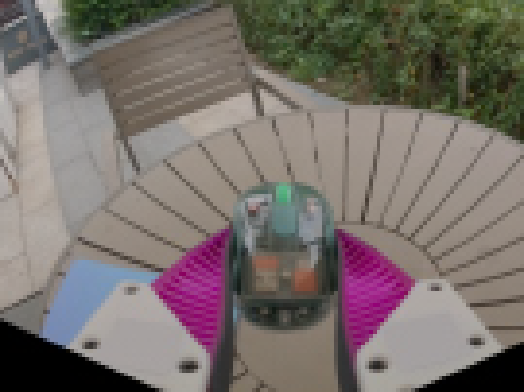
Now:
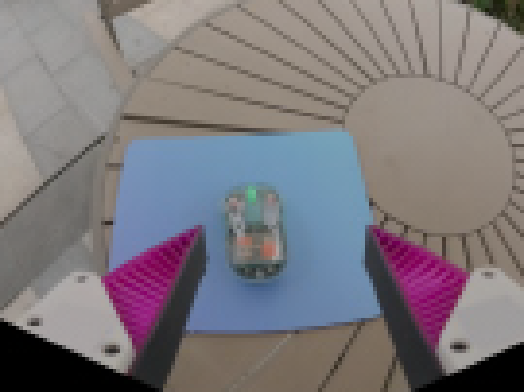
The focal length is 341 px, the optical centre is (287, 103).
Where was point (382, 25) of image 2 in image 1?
[334, 160]
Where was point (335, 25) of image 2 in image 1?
[282, 163]
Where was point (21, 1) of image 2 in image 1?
[80, 98]
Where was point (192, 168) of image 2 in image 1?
[106, 291]
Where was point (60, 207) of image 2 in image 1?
hidden
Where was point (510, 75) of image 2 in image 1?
[485, 207]
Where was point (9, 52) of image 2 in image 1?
[66, 145]
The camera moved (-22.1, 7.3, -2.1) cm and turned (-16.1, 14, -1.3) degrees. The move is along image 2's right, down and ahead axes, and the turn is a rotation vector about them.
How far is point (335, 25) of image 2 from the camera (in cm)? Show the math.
In image 1: (282, 163)
Lens distortion: small
Corrected for the turn = (282, 163) rotated by (16.1, -14, 1.3) degrees = (196, 65)
Shift in x = 196 - 335 = -139 px
Pixels from centre = 196 - 287 = -91 px
Depth = (focal length · move right - pixels from centre · move ahead) / shift = (341 · (-22.1) - (-91) · (-2.1)) / (-139) = (-7536.1 - 191.1) / (-139) = -7727.2 / (-139) = 55.6 cm
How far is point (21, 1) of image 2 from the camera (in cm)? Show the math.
In image 1: (80, 98)
Lens distortion: too large to triangulate
Depth by eye ≈ 200.9 cm
